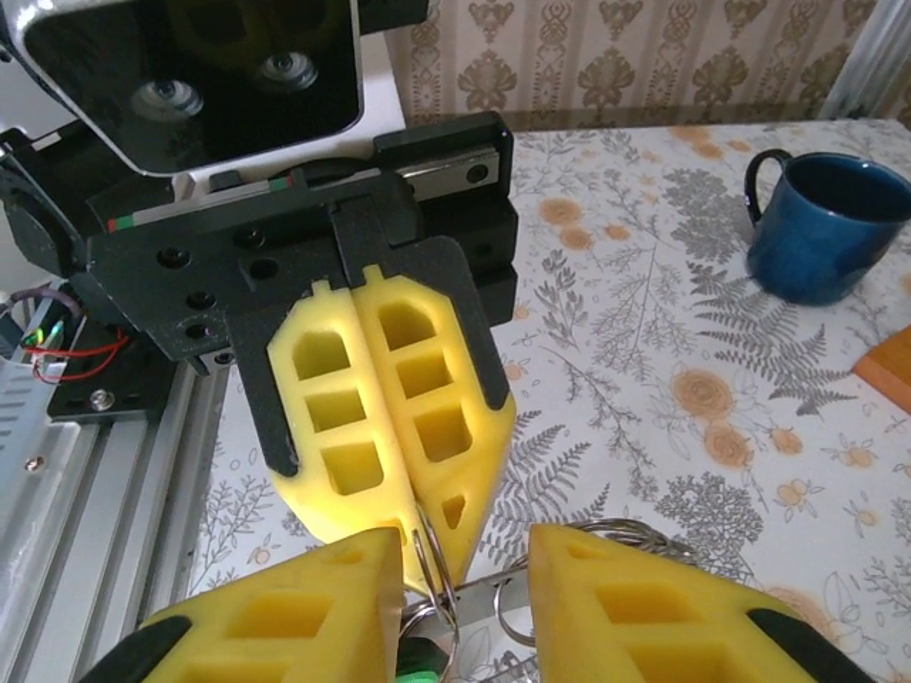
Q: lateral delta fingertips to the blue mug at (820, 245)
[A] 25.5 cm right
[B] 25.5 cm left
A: [A] 25.5 cm right
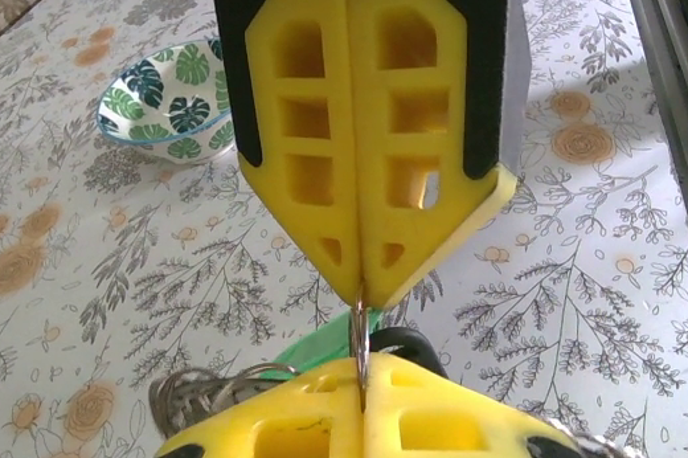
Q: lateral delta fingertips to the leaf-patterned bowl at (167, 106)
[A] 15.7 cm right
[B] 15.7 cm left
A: [B] 15.7 cm left
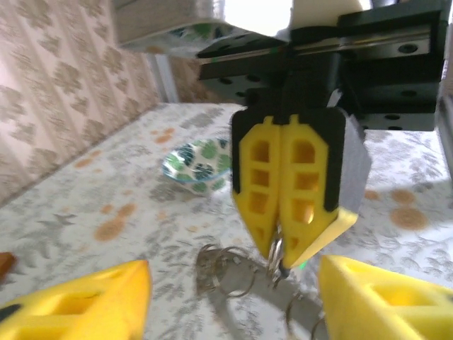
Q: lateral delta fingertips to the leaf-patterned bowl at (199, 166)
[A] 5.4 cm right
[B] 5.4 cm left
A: [B] 5.4 cm left
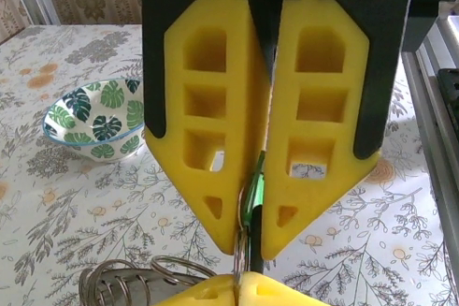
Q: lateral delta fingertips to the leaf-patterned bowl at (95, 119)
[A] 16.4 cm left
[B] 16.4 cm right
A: [A] 16.4 cm left
